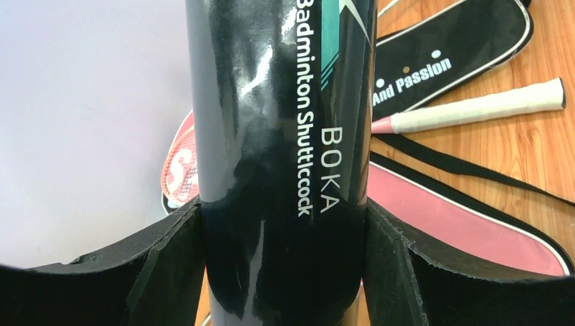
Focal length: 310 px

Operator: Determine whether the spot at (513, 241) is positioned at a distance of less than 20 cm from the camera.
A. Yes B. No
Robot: B
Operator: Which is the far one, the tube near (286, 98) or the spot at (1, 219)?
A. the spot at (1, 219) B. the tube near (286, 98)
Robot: A
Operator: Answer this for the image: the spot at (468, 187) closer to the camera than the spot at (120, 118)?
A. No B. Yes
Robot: B
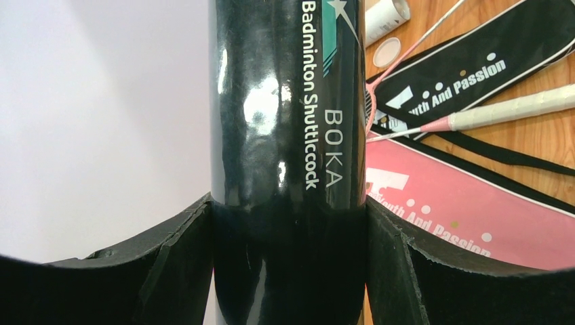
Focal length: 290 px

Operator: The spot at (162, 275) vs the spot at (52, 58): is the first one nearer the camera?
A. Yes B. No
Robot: A
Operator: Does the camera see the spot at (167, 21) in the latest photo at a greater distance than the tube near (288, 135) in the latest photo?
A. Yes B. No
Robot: A
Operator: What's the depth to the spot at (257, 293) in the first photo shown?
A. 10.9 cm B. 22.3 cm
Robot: A
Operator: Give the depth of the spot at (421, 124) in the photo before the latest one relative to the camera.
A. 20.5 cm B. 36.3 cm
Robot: B
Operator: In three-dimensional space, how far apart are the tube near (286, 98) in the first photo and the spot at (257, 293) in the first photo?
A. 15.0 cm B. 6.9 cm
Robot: B
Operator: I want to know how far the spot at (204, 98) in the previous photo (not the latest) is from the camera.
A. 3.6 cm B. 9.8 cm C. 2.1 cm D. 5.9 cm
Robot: B
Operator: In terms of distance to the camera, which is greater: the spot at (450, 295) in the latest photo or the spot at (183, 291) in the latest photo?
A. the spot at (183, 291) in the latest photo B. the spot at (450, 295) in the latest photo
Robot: A
